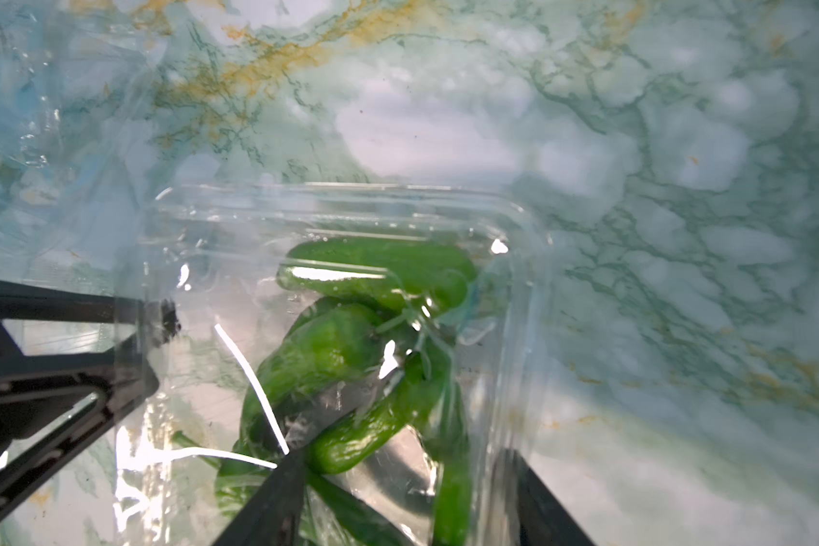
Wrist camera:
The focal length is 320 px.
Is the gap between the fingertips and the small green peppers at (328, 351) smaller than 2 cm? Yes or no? No
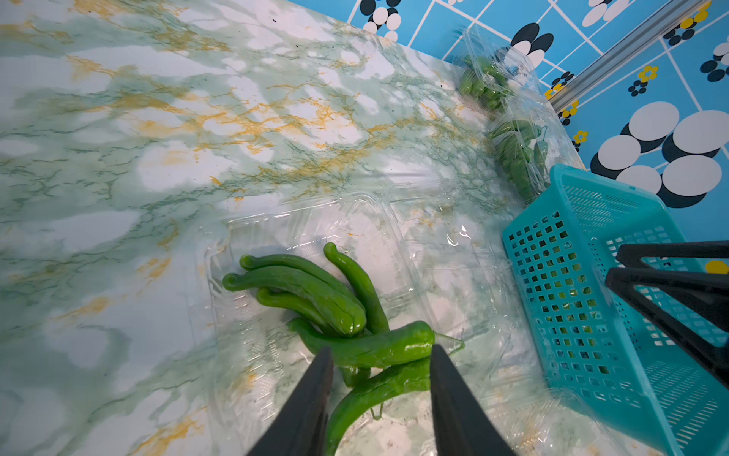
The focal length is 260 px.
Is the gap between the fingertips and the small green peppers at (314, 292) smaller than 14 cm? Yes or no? Yes
